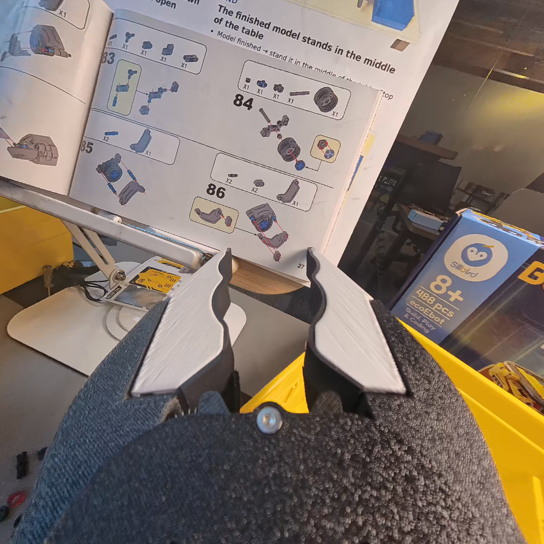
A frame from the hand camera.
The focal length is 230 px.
The surface at column 182, row 271 lies at roughly 378 mm from the camera.
The real-world distance between the surface at column 527, row 167 and the surface at column 34, row 316 is approximately 4381 mm.
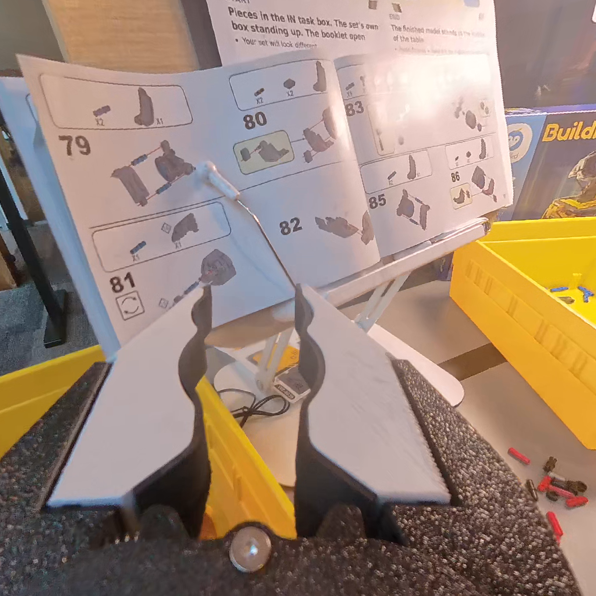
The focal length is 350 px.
The surface at column 516, row 209 lies at roughly 523 mm from the camera.
The real-world distance between the surface at column 323, row 45 and the surface at column 499, row 181 is approximately 202 mm.
